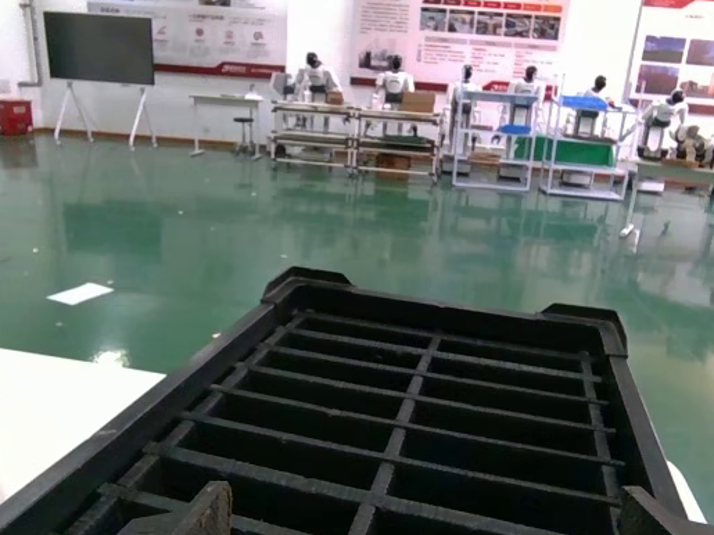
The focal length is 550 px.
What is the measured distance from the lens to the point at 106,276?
2977 mm

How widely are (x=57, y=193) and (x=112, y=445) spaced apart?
499.2 centimetres

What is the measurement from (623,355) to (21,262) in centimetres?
335.3

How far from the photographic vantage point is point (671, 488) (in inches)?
11.54

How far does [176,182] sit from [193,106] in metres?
2.13

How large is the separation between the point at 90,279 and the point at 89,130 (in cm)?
513.6

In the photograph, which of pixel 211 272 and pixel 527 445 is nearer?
pixel 527 445

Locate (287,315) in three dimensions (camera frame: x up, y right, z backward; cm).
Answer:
(-4.7, -6.7, -53.9)

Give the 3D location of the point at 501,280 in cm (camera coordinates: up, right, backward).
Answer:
(-8.0, 88.0, -326.9)

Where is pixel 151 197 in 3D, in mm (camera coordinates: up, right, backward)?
(597, -1743, -4735)

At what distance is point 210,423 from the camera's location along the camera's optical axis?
0.38 meters

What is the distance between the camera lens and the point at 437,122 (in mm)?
5780

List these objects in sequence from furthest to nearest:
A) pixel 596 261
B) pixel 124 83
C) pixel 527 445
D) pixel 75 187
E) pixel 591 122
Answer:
pixel 124 83
pixel 591 122
pixel 75 187
pixel 596 261
pixel 527 445

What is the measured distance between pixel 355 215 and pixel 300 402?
4.24 m

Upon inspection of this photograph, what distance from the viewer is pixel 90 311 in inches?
100.28

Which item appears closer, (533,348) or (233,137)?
(533,348)

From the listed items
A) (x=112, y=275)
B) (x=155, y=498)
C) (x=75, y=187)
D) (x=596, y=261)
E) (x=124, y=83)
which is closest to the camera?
(x=155, y=498)

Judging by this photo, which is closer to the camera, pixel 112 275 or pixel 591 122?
pixel 112 275

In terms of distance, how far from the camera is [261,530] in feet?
0.97

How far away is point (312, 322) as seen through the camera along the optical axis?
54.5cm

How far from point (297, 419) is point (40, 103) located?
8212 mm

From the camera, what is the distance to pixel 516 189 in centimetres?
595.0

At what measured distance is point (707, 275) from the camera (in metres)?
3.65
